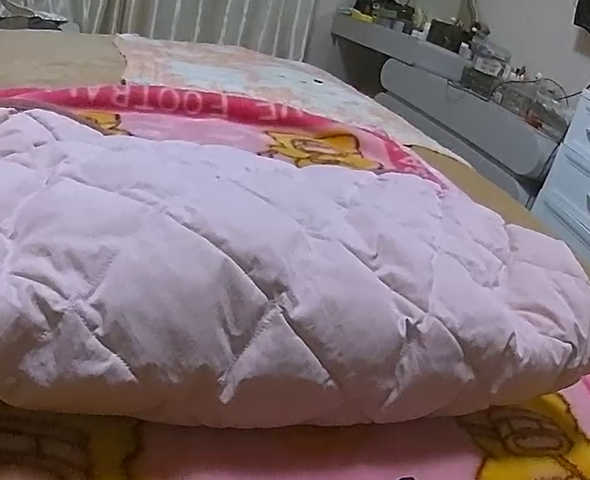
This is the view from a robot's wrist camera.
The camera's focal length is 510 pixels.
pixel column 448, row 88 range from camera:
213 centimeters.
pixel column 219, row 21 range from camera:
278 centimeters.
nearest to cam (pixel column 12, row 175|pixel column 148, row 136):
Pixel column 12, row 175.
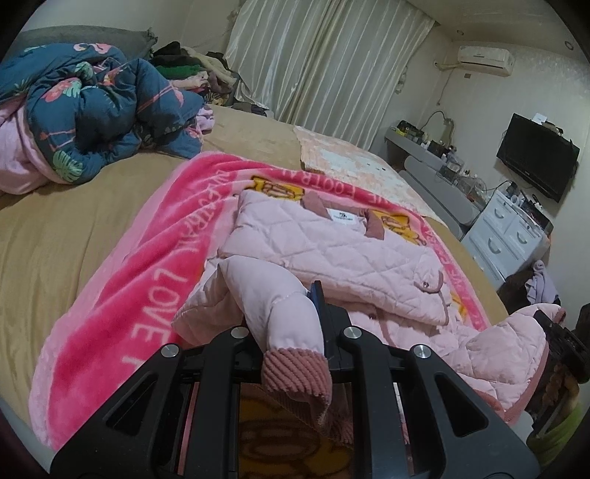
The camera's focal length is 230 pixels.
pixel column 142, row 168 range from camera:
53 centimeters.
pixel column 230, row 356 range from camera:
7 centimeters.
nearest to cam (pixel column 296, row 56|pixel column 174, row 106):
Pixel column 174, row 106.
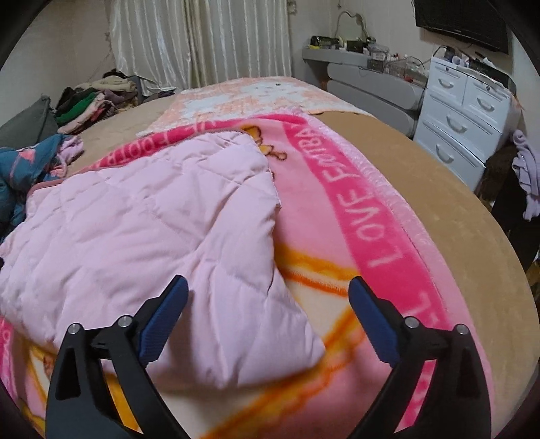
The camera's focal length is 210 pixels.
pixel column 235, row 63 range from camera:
188 centimeters.
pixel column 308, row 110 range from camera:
56 centimeters.
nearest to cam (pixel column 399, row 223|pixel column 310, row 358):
Pixel column 310, row 358.
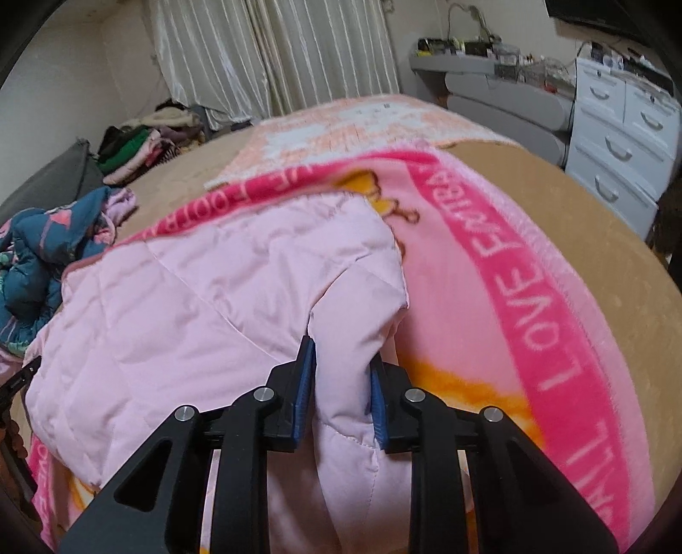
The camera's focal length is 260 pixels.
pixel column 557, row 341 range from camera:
16 centimeters.
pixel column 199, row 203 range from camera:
45 centimeters.
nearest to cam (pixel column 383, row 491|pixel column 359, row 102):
Pixel column 383, row 491.
